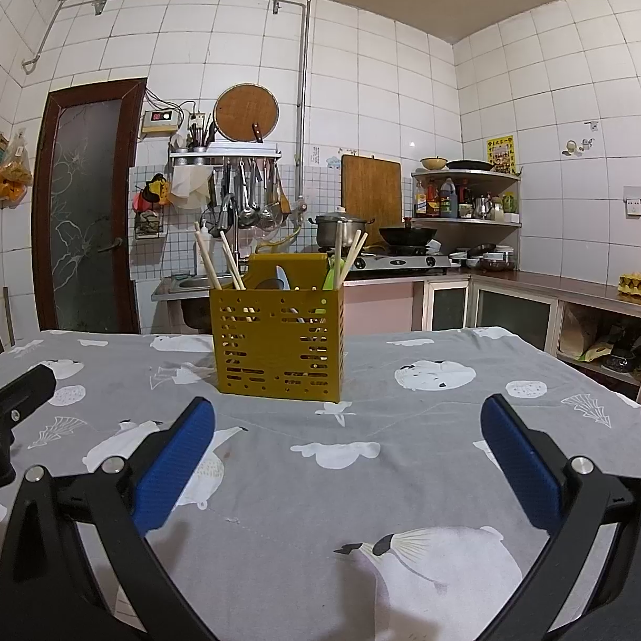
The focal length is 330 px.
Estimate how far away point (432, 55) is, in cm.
199.0
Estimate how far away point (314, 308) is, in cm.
34.5
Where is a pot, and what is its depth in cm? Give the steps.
Location: (325, 235)
Opposite edges: (316, 235), (373, 221)
Apparent span = sqrt((373 - 316)^2 + (235 - 221)^2) = 59 px
Real span: about 28.2 cm
Depth = focal length * real span / apparent span = 330 * 28.2 / 59 = 157.7 cm
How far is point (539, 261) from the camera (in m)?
1.80
